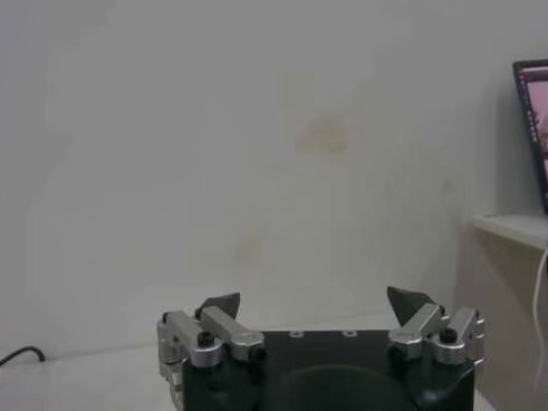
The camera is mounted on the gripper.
1. How do pixel x=460, y=216 and pixel x=434, y=365 compare, which is closer to the camera?
Pixel x=434, y=365.
2. camera to pixel x=20, y=328 distance pls
Roughly 61.8 cm.
3. Give me the range from the camera to pixel x=7, y=40.
Roughly 57.0 cm.
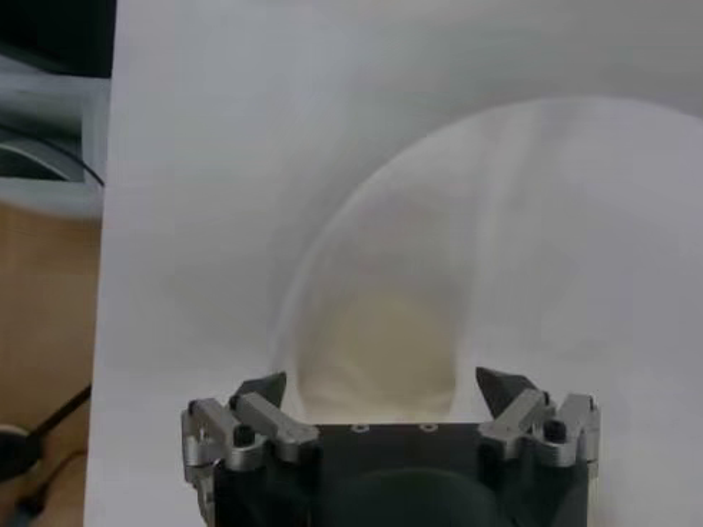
4. How do pixel x=640, y=148 and pixel x=435, y=457 compare, which is closer to the camera?
Pixel x=435, y=457.
5. camera to pixel x=500, y=57 distance pls
Roughly 25.3 cm.
6. Give me the range from the camera to pixel x=155, y=327.
Roughly 25.9 cm.
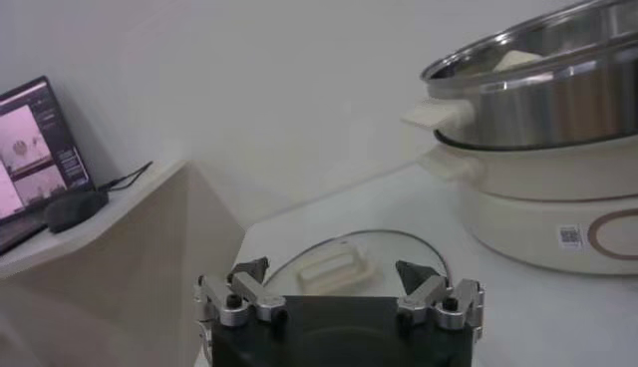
7. How do pixel x=99, y=322 and pixel x=309, y=124 compare, which is closer to the camera?
Pixel x=309, y=124.
8. camera to pixel x=204, y=68 distance pls
Roughly 66.2 cm.
9. Give me the range from the camera to pixel x=32, y=204.
Roughly 70.4 cm.
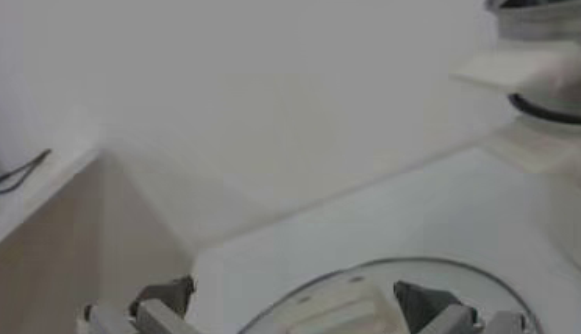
10. How do pixel x=472, y=99 and pixel x=536, y=236 compare, which is closer to the camera?
Pixel x=536, y=236.
11. camera to pixel x=58, y=233 distance pls
Roughly 76.4 cm.
12. Give me the range from the camera to pixel x=169, y=83.
Roughly 69.0 cm.
